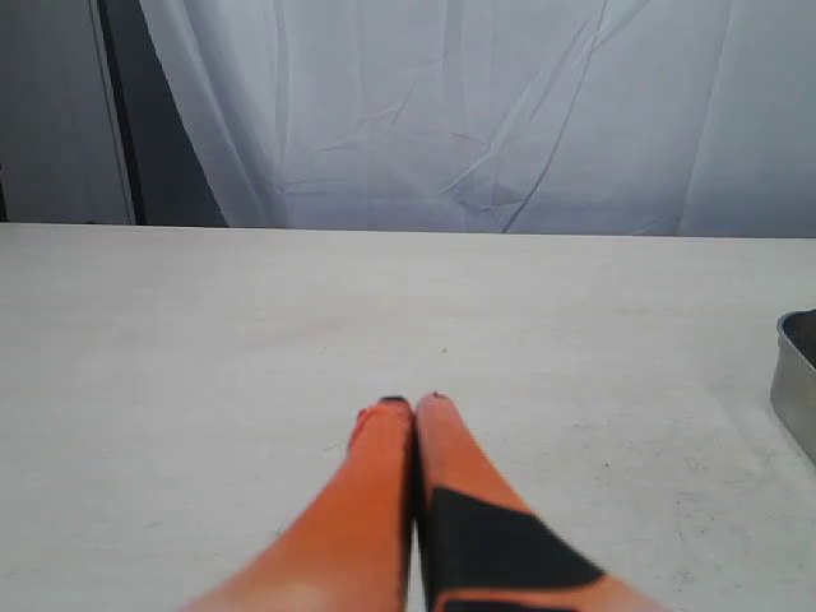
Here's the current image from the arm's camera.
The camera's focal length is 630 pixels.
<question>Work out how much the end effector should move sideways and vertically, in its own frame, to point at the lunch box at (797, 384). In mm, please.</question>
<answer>Right: 249 mm, down: 136 mm.</answer>
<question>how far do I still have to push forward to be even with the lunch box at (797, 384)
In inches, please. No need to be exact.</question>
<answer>10 in.</answer>
